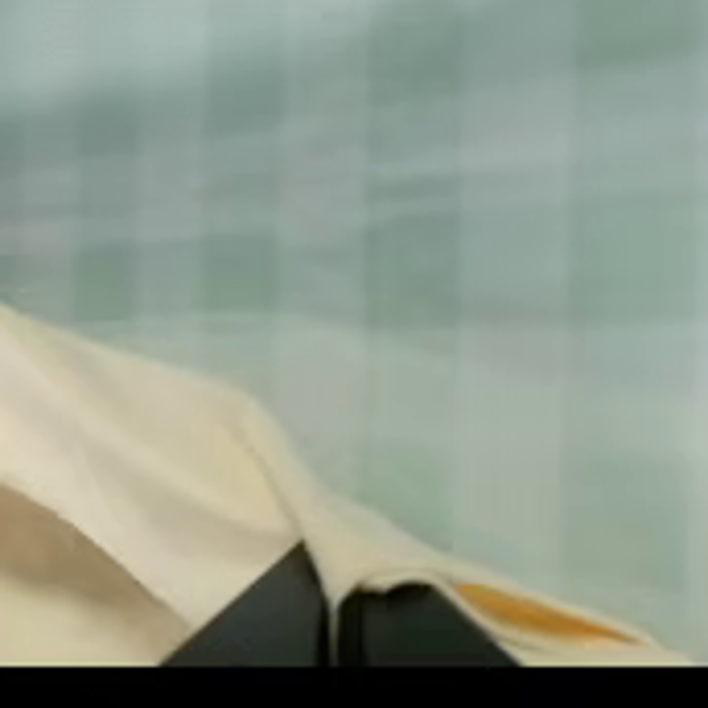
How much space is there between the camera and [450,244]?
1.086ft

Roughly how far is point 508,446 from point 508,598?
50 millimetres

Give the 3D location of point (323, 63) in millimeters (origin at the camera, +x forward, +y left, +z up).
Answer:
(360, 12, 110)

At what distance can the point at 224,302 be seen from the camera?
0.388 metres

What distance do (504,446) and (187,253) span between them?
0.532 feet

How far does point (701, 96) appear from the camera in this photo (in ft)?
0.941

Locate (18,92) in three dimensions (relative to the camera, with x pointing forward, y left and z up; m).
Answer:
(0.453, 0.161, 0.126)

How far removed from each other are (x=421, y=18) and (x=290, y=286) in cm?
10.9

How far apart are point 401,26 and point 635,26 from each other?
0.276ft

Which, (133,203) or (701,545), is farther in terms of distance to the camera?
(133,203)

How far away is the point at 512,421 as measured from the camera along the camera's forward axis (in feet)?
1.045

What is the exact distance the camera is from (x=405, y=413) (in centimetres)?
34.1

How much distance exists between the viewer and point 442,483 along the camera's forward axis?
1.091ft

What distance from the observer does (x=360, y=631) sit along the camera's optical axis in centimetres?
16.0

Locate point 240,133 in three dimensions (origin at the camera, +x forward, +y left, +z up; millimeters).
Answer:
(382, 46, 89)

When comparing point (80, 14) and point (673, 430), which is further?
point (80, 14)

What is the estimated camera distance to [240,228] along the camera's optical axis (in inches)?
15.02

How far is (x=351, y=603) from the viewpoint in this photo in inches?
6.69

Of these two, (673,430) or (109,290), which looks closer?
(673,430)

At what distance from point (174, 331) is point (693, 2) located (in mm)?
232

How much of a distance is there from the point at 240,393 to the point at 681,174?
18.5cm
